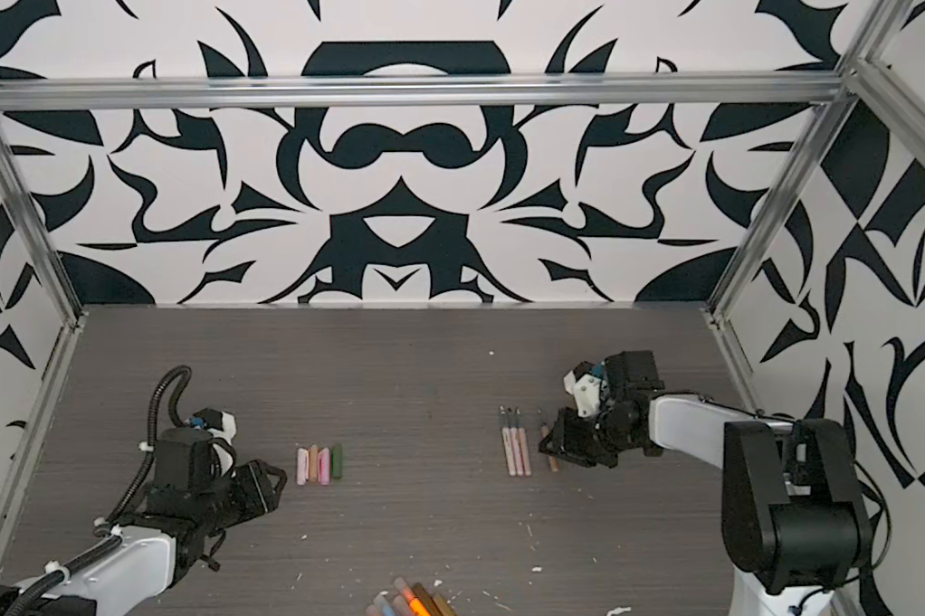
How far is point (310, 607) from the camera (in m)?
0.898
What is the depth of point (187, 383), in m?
0.773
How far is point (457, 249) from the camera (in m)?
1.178
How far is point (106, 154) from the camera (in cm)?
104.0
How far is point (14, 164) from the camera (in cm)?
104.1
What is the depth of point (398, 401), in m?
1.097
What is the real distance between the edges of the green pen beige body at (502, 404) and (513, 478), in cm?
12.7
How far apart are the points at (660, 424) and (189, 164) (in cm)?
76.9
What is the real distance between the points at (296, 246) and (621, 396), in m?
0.593
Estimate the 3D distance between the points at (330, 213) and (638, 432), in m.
0.603
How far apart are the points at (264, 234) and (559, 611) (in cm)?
74.1
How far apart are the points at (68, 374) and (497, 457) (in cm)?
74.2
